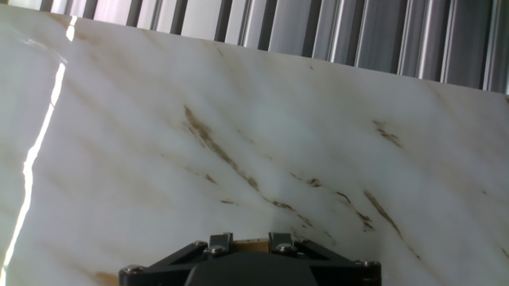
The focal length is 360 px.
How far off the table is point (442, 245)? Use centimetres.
0.0

